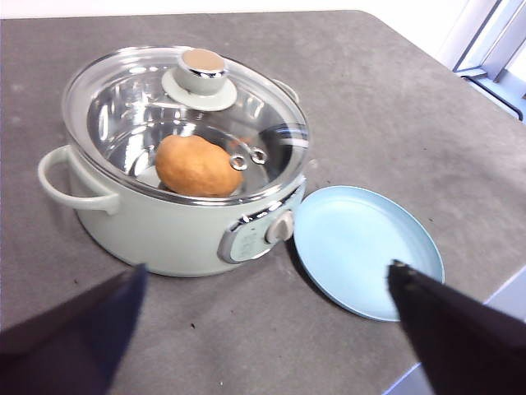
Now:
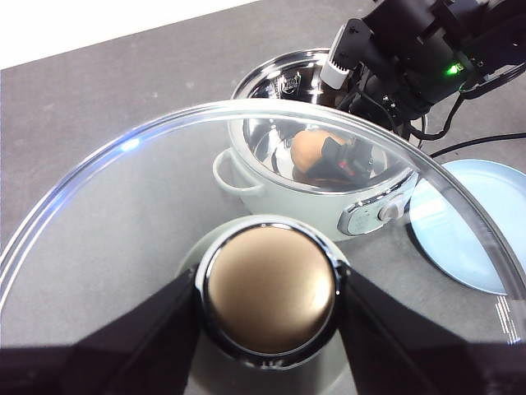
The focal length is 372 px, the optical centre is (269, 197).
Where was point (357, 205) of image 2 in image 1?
[241, 221]
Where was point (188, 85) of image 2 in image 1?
[15, 87]
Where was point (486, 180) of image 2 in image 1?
[358, 206]
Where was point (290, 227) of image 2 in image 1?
moved
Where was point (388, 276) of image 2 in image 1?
[274, 312]
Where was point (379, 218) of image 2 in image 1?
[266, 240]
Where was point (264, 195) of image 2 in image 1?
[117, 211]
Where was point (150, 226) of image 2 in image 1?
out of view
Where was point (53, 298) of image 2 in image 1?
out of view
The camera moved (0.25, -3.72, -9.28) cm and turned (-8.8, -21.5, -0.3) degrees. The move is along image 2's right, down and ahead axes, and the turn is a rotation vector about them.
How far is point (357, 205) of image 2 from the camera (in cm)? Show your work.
Same point in image 1: (241, 221)
Lens distortion: small
Without the rotation = (241, 221) rotated by (8.8, 21.5, 0.3) degrees = (385, 163)
Disparity in y = 163 - 205 = -42 px
Pixels from centre = 163 - 197 = -34 px
Depth = (focal length * move down - pixels from centre * move ahead) / disparity = (372 * (-3.72) - (-34) * (-9.28)) / (-42) = (-1383.84 - 315.52) / (-42) = -1699.36 / (-42) = 40.5 cm
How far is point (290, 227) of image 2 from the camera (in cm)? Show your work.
Same point in image 1: it moved, so can't triangulate
Depth by eye ≈ 11.3 cm
